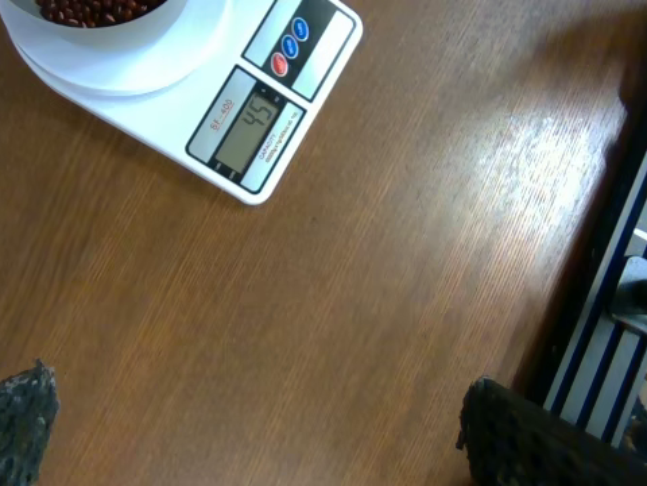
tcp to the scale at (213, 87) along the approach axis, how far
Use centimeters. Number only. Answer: 22.7
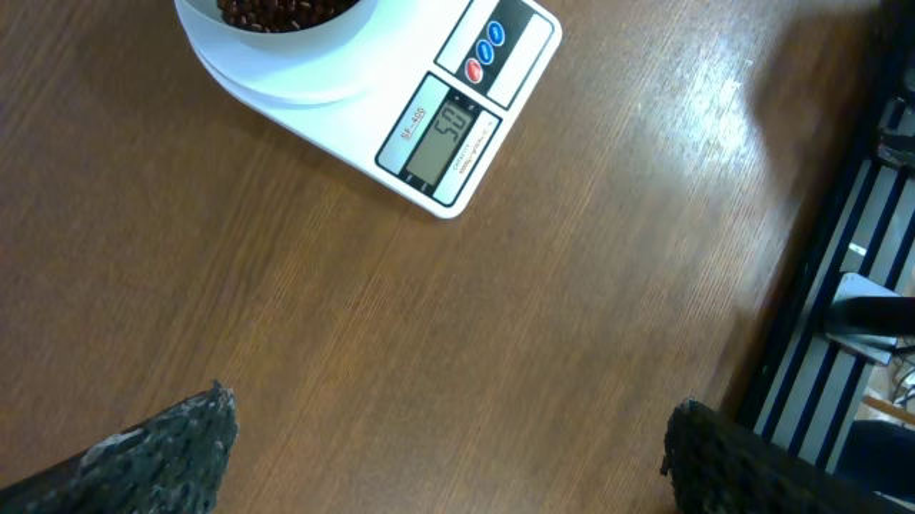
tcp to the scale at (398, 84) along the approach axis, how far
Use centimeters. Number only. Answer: 23.0
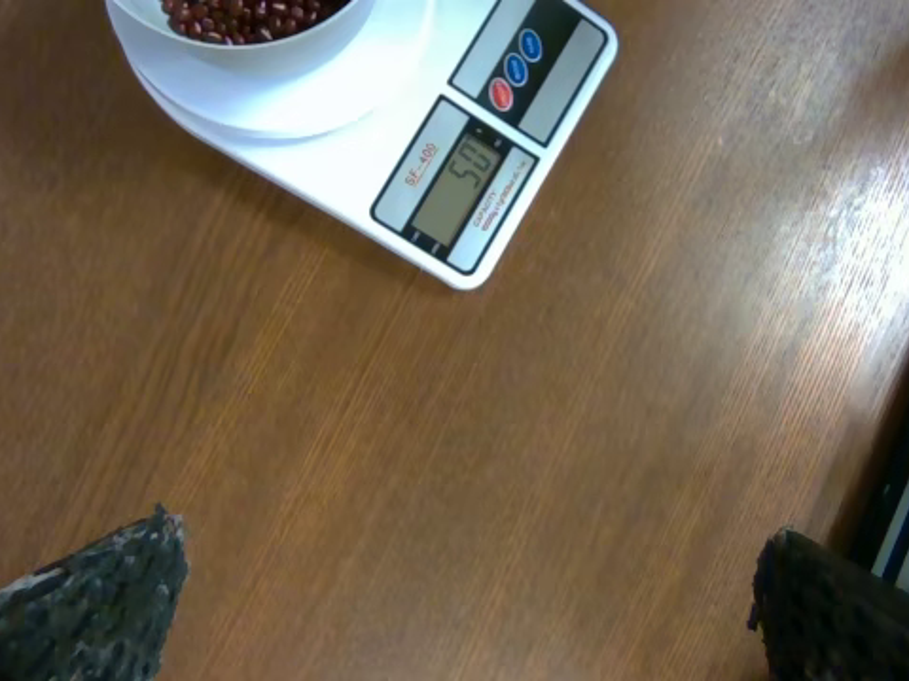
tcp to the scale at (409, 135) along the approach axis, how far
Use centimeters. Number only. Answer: 22.6
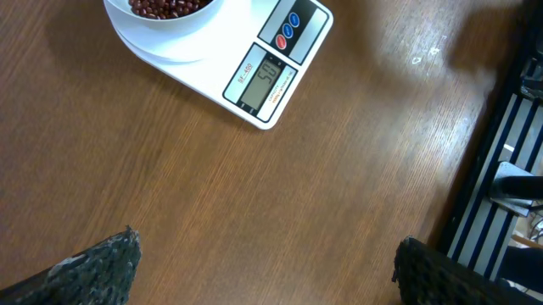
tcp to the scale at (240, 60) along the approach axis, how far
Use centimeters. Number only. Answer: 22.6
